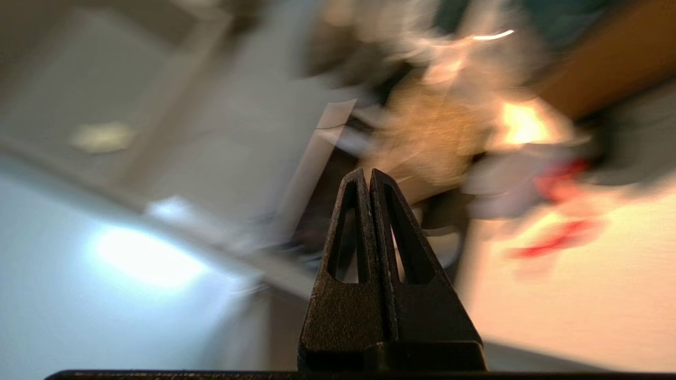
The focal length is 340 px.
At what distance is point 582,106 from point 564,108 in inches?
0.97

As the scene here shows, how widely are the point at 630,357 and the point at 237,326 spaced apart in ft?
1.910

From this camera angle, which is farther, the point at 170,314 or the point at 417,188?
the point at 417,188

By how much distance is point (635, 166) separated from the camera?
18.83 inches

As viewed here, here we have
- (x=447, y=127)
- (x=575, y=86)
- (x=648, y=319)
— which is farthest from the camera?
(x=447, y=127)

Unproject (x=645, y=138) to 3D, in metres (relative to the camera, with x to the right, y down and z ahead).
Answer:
(0.432, -0.077, 0.483)

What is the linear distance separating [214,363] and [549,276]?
579mm

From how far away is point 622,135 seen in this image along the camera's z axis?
0.516 m

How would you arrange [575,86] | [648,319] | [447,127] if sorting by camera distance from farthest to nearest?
[447,127] → [575,86] → [648,319]

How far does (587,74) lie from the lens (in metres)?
0.492

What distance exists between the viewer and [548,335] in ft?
1.508

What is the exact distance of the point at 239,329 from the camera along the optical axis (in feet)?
2.138

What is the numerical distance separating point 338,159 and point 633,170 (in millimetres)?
724

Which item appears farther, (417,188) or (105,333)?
(417,188)

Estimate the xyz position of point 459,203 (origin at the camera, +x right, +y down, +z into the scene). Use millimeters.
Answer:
(279, 26, 799)

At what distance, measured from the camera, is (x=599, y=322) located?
41.4 centimetres

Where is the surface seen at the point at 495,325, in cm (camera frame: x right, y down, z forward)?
(24.6, 20.9, 54.1)

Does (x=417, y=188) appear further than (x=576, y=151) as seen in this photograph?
Yes

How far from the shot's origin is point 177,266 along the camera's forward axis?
63.7 cm

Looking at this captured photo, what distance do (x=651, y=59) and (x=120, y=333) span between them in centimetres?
88.7

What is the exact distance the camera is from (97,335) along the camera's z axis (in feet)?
1.856

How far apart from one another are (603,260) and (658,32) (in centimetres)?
28.6

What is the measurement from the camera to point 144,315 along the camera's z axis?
597mm
